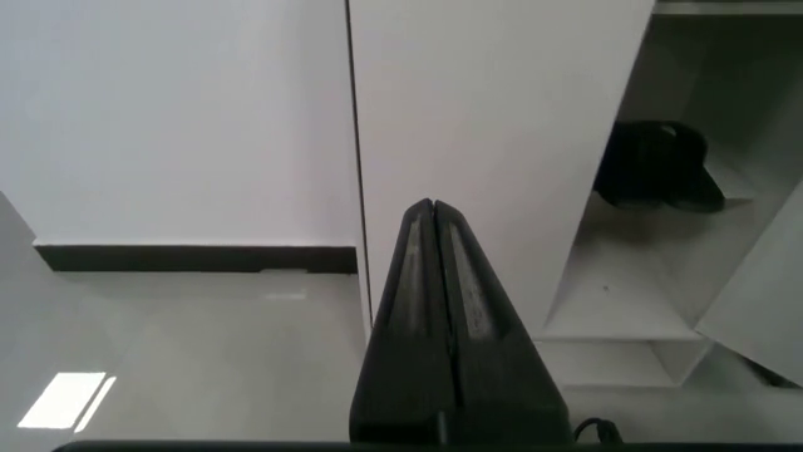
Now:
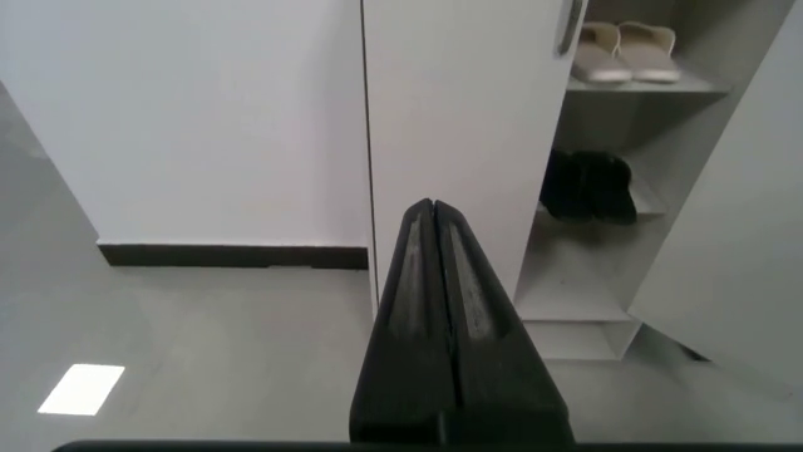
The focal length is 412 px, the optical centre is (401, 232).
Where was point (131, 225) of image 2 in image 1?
[73, 222]
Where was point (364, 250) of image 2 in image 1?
[353, 250]
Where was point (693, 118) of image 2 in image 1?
out of view
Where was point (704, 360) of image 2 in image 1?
[787, 387]
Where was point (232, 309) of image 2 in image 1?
[197, 324]
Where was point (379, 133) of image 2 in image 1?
[369, 80]
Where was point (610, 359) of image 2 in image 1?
[666, 386]
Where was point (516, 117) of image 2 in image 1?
[573, 54]
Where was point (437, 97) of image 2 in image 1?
[456, 20]
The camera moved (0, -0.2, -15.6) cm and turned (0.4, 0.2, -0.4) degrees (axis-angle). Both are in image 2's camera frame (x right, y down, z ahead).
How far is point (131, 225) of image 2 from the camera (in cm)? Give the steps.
Same point in image 1: (73, 222)
Lens distortion: small
Corrected for the turn = (73, 222) rotated by (-0.4, -0.2, 0.4) degrees = (71, 223)
Parallax in x = 71 − 131 = -60 px
Pixels from centre = 71 − 401 = -330 px
Depth = (focal length × move right − pixels from centre × move ahead) / parallax = (412 × 0 − (-330) × (-15.6)) / (-60) = (0 − 5148) / (-60) = -5148 / (-60) = 85.8 cm
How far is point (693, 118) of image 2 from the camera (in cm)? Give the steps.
Same point in image 1: out of view, so can't triangulate
Depth by eye ≈ 56.9 cm
